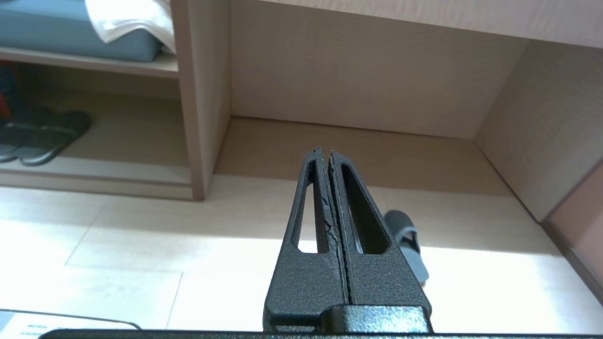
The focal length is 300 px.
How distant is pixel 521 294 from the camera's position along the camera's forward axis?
0.856 meters

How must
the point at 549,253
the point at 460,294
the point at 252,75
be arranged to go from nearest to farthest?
the point at 460,294, the point at 549,253, the point at 252,75

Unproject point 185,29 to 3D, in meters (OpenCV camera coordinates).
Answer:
(-0.249, -0.299, 0.641)

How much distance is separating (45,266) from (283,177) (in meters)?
0.703

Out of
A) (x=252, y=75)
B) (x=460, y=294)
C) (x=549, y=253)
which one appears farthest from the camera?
(x=252, y=75)

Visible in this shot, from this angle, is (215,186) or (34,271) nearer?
(34,271)

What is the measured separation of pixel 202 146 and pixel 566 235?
1191 mm

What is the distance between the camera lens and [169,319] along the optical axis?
2.255 feet

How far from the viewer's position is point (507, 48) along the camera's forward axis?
1.193m

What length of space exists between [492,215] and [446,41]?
0.686m

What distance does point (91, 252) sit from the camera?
785 millimetres

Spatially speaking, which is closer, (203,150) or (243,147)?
(203,150)

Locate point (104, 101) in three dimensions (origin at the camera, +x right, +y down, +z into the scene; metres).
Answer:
(-0.777, -0.270, 1.182)

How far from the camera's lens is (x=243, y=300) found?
0.746 metres

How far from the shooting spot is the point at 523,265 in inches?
36.79

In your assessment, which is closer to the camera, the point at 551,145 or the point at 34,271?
the point at 34,271

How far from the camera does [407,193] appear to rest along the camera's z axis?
111.9cm

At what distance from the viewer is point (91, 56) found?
2.262 ft

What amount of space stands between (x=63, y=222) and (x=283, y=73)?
2.947 feet

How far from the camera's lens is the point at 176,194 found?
946mm

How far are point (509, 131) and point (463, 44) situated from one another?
0.401m

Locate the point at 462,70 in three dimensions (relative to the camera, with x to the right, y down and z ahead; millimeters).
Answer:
(664, -412, 1249)

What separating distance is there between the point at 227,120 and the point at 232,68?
0.209 meters
